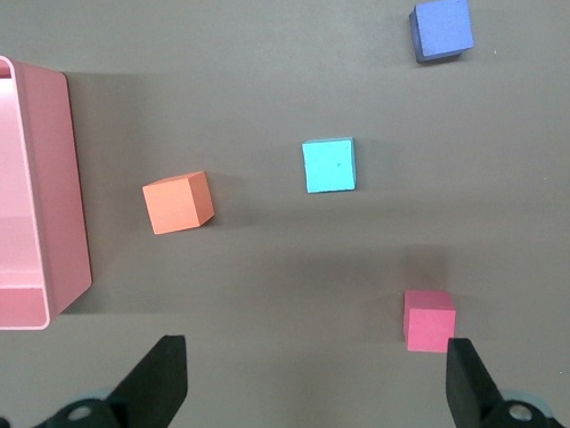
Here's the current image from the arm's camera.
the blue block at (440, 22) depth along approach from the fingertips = 35.4 centimeters
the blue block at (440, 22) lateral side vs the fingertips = right
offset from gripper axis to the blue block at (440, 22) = right 11.6 centimeters, up 21.1 centimeters
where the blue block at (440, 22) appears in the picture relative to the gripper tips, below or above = above
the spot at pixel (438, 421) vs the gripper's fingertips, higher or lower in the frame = lower
